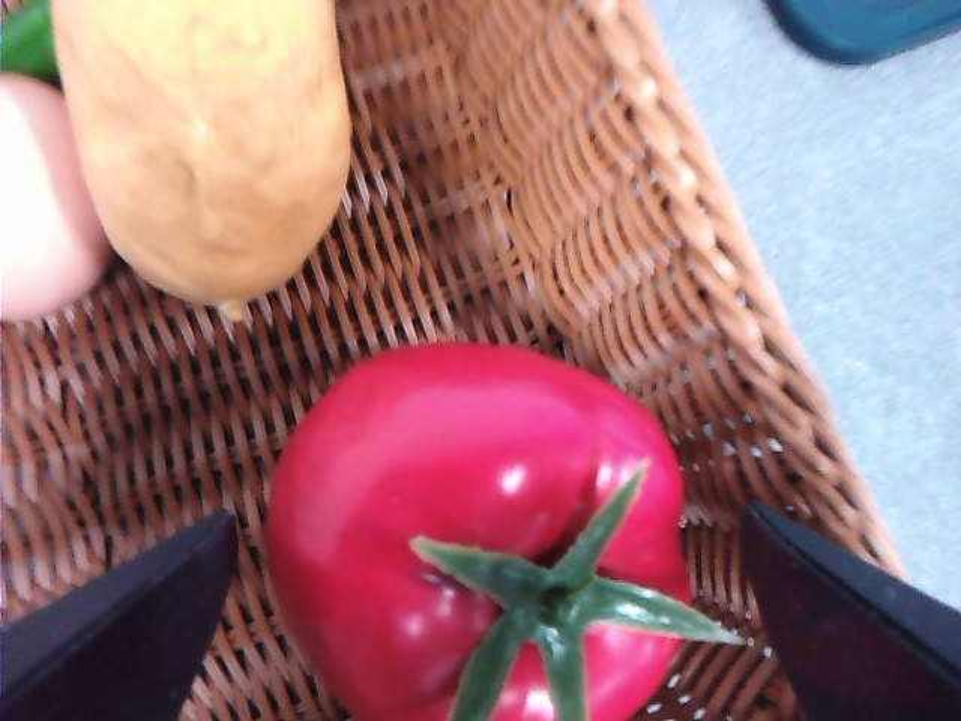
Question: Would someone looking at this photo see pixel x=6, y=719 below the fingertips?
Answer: yes

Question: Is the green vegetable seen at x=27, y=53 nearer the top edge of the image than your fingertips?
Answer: yes

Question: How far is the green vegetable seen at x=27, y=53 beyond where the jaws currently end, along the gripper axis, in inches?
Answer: 3.2

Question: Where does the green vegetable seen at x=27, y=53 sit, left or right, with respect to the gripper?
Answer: left

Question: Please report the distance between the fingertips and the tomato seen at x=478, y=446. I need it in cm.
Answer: 2.0

